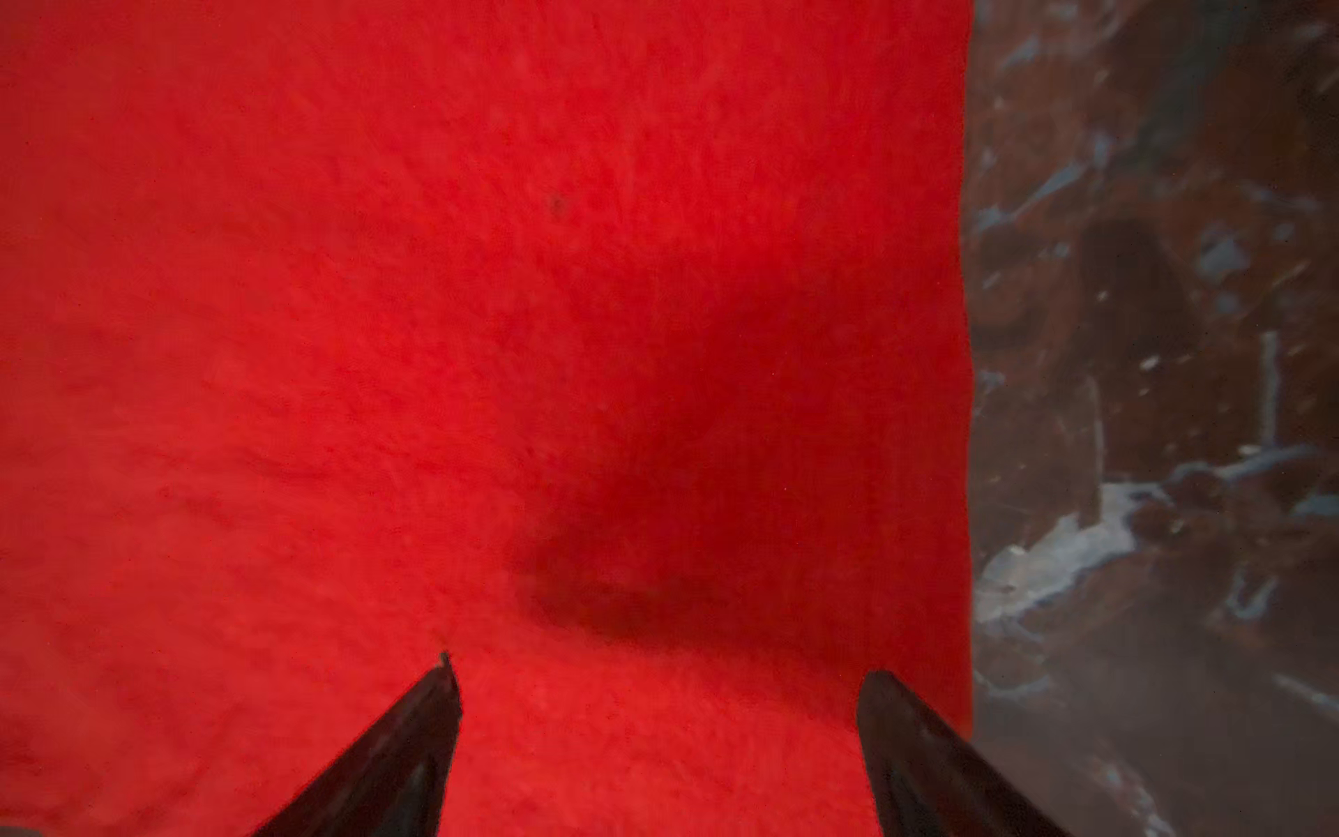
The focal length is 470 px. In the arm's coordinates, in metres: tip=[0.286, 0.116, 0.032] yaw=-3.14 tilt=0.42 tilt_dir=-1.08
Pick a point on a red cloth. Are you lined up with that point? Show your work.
Red cloth: pixel (485, 335)
Going straight down, the gripper lands at: (664, 639)
Gap right in the picture: about -0.043 m
Gap up in the picture: about 0.067 m
Picture right, in the arm's axes = (cos(yaw), sin(yaw)) = (cos(-3.14), sin(-3.14)) = (-1.000, -0.002)
Picture up, in the arm's axes = (-sin(yaw), cos(yaw)) = (0.002, -1.000)
Move = gap right * picture right + gap up * picture up = -0.043 * (-1.000, -0.002) + 0.067 * (0.002, -1.000) = (0.043, -0.067) m
Target = tip + move = (0.286, 0.116) + (0.043, -0.067) = (0.329, 0.049) m
Length of the move = sqrt(0.043^2 + (-0.067)^2) = 0.080 m
Lined up (within 0.02 m)? 0.080 >= 0.02, so no
